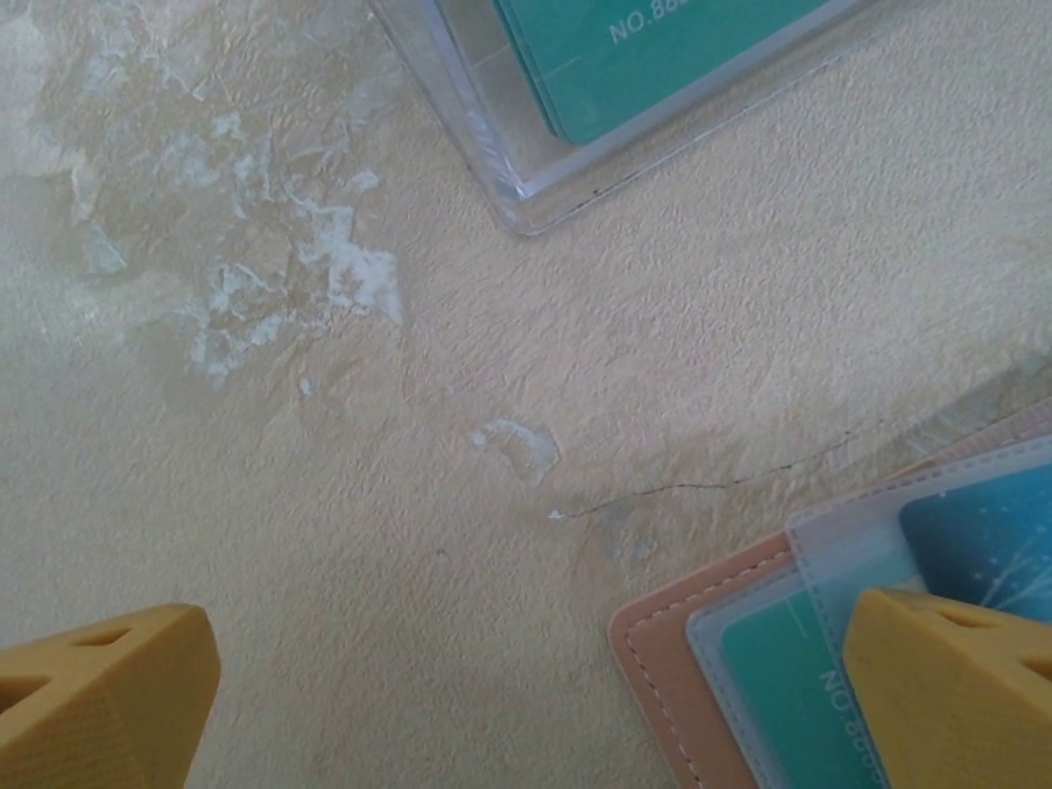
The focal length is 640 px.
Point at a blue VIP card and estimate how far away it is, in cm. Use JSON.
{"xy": [980, 538], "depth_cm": 9.2}
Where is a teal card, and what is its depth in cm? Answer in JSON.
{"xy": [783, 669], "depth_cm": 9.6}
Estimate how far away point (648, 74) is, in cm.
10.2
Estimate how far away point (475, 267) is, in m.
0.115
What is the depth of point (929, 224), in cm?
10.6
